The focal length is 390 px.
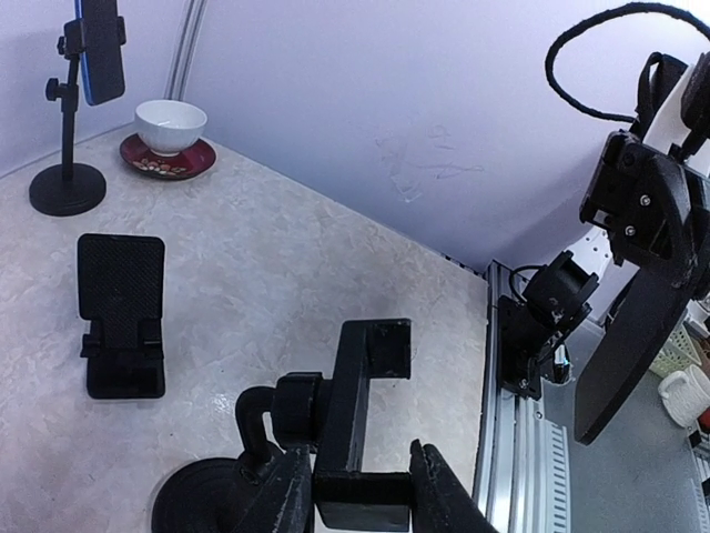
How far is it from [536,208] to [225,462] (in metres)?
0.622

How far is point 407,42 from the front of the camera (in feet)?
1.872

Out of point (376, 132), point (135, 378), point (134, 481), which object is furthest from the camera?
point (376, 132)

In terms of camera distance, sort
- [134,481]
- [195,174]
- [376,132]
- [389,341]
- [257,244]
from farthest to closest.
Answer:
[376,132] → [195,174] → [257,244] → [134,481] → [389,341]

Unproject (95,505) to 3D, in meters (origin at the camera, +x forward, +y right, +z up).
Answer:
(0.200, -0.186, -0.170)

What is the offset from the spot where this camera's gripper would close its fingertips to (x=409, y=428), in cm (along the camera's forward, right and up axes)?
(27.2, 5.2, -10.9)

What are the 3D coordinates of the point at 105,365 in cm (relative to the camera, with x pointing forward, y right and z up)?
(27.9, -21.2, -8.4)

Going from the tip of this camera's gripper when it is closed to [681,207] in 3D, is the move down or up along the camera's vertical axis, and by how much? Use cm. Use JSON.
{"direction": "up", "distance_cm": 8.0}

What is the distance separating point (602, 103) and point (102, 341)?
0.733 meters

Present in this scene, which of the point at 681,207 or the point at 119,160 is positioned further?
the point at 119,160

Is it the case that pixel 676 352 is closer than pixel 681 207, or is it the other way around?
pixel 681 207

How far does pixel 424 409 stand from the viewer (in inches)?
15.44

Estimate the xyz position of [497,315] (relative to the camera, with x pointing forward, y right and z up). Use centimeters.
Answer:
(57.8, 21.9, -7.5)

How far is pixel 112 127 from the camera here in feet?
1.956

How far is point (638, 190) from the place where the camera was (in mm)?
182

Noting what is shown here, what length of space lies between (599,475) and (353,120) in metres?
0.678

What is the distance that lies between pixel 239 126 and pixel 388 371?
719 mm

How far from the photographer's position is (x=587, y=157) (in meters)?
0.571

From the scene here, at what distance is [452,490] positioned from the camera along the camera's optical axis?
70 mm

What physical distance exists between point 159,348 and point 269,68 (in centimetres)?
57.2

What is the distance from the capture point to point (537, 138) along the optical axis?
0.585m

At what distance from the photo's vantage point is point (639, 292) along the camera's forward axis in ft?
0.601

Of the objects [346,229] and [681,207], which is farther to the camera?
[346,229]

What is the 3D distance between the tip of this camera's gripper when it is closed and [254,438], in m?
0.056

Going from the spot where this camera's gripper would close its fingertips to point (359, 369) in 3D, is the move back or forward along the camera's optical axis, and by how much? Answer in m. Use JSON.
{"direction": "forward", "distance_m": 0.021}

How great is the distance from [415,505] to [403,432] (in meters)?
0.302

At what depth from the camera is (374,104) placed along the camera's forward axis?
642 millimetres
